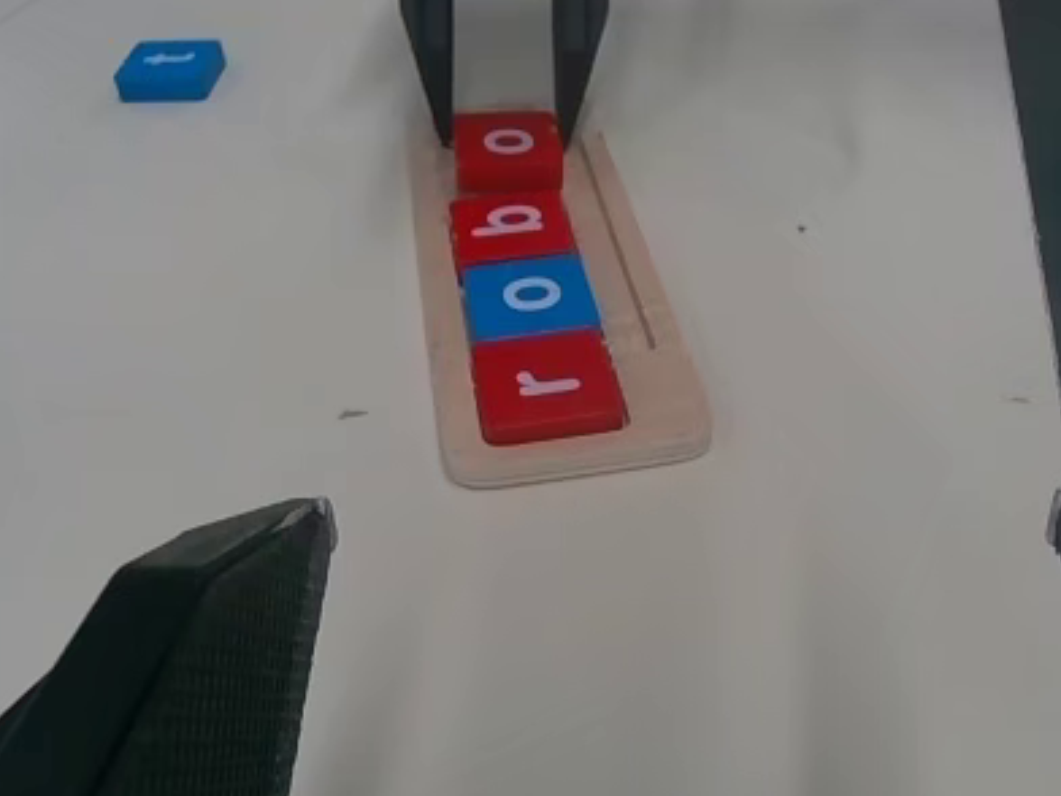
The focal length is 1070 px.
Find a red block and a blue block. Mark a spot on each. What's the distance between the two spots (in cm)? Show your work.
Red block: pixel (542, 388), depth ≈ 25.9 cm
Blue block: pixel (512, 299), depth ≈ 28.5 cm
Gap across the image ≈ 2.7 cm
Depth gap = 28.5 − 25.9 = 2.6 cm
Total distance = √(gap across the image² + depth gap²) = √(2.7² + 2.6²) = 3.7 cm
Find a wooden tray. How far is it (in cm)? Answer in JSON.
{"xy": [669, 429], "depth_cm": 25.9}
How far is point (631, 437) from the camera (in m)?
0.256
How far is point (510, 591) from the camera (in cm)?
22.7
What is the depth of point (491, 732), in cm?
20.3
